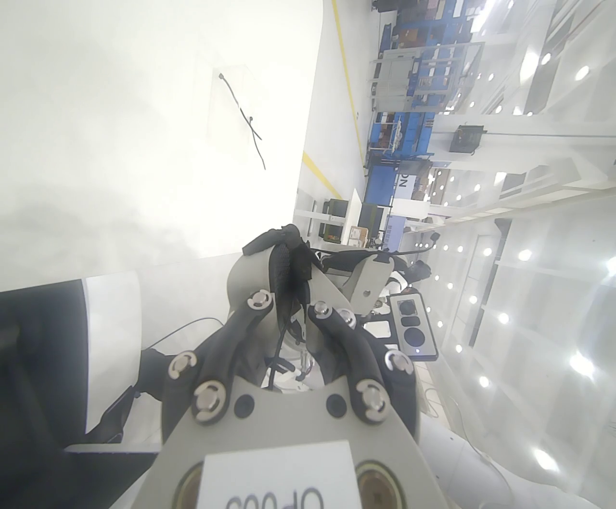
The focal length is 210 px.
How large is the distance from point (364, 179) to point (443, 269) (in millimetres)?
3511

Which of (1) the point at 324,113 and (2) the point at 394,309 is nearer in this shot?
(2) the point at 394,309

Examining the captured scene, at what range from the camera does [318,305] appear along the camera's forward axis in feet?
0.317

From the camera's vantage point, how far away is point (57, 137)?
0.522 feet

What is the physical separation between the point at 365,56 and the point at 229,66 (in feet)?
14.912

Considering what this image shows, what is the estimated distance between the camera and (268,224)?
48.3 cm

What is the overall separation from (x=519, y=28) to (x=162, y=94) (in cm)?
768.9

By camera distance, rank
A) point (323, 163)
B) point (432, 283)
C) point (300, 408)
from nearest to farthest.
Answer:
point (300, 408)
point (323, 163)
point (432, 283)

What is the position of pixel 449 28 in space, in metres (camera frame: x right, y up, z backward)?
(3.092, 4.534, -4.333)

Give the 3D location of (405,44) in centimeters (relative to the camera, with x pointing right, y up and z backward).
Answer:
(228.5, 435.3, -449.0)

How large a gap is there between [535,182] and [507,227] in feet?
3.520

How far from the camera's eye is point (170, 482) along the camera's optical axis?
4.9cm

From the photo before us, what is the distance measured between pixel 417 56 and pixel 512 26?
2241 millimetres

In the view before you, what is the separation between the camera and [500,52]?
4.535m

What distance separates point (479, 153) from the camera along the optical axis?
4563 millimetres

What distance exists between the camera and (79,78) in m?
0.163

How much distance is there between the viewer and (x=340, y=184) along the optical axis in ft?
12.597

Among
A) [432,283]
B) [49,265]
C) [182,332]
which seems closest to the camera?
[49,265]

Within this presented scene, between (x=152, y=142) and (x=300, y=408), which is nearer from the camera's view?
(x=300, y=408)

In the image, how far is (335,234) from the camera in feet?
10.435

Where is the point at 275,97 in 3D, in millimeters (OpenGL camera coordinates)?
(-40, 294, -405)

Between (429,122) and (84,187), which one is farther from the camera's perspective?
(429,122)

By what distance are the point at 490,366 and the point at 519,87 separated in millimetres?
5836
